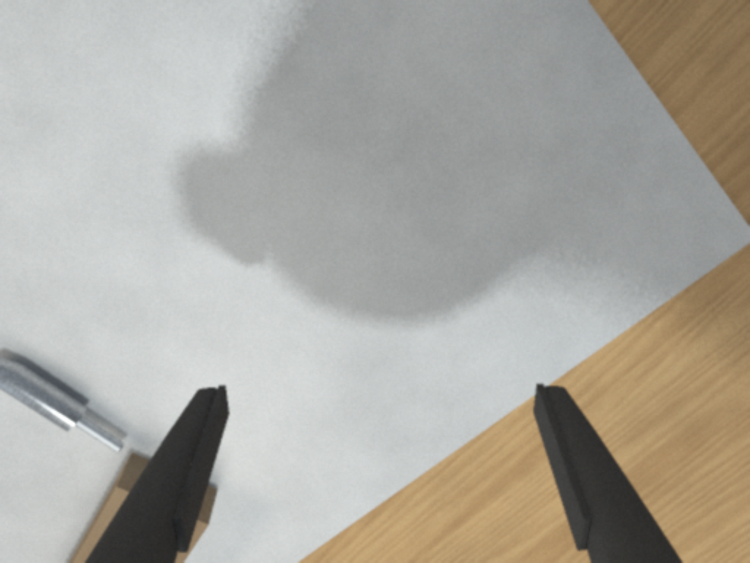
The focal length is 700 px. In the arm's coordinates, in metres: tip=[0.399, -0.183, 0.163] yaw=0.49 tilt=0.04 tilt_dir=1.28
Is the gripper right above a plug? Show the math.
Plug: pixel (50, 402)
Going straight down, the gripper lands at: (375, 282)
Gap right in the picture: about -0.107 m
Gap up in the picture: about -0.036 m
Picture right, in the arm's axes = (cos(yaw), sin(yaw)) = (cos(0.49), sin(0.49)) = (0.882, 0.471)
Picture up, in the arm's axes = (-sin(yaw), cos(yaw)) = (-0.471, 0.882)
Move = gap right * picture right + gap up * picture up = -0.107 * (0.882, 0.471) + (-0.036) * (-0.471, 0.882) = (-0.077, -0.082) m
Target = tip + move = (0.399, -0.183) + (-0.077, -0.082) = (0.322, -0.265) m
Length of the move = sqrt((-0.077)^2 + (-0.082)^2) = 0.112 m
Lined up (within 0.02 m)? 0.112 >= 0.02, so no
